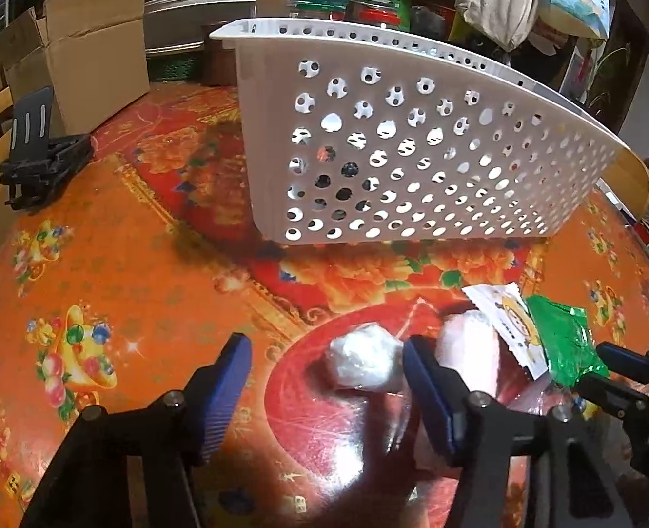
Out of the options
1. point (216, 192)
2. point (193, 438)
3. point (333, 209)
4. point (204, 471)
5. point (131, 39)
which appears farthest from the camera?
point (131, 39)

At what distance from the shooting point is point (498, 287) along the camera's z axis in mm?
164

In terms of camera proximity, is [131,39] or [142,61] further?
[142,61]

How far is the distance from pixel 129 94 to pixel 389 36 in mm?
377

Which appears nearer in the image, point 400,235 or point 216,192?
point 400,235

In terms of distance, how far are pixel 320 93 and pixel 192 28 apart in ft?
1.638

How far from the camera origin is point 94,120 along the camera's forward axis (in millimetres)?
275

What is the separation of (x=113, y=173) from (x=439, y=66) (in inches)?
10.93

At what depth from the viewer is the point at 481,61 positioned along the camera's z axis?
0.255 m

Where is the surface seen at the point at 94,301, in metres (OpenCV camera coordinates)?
(-0.138, 0.023, 0.141)

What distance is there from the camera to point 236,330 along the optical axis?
0.479 feet

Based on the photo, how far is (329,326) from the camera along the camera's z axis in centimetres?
15.5

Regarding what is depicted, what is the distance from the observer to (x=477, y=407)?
0.069 metres

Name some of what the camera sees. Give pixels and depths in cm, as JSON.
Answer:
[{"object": "white plastic-wrapped wad", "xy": [366, 362], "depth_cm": 11.5}]

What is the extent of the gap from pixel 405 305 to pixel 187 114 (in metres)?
0.337

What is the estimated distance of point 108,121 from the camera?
0.304m

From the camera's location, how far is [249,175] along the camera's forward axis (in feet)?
0.469

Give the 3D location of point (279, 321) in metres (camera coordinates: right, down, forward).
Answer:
(-0.023, 0.030, 0.153)
